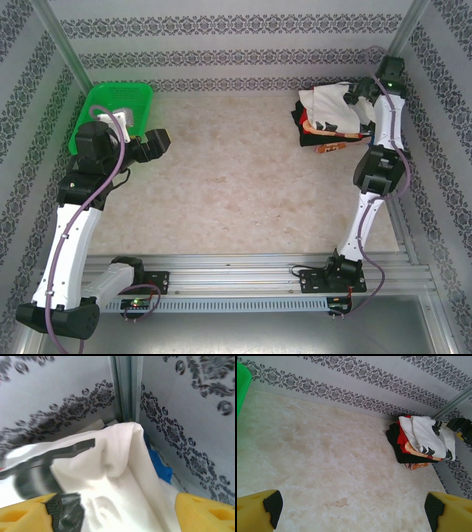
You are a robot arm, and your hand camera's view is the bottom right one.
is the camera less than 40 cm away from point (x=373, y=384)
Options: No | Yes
No
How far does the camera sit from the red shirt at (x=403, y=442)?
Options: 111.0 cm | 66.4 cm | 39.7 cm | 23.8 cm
66.4 cm
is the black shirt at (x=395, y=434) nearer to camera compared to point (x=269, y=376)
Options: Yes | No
No
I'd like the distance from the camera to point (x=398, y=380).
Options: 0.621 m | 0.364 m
0.621 m
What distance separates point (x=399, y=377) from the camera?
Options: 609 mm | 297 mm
609 mm
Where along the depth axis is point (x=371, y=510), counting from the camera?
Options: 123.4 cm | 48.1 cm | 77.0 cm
48.1 cm
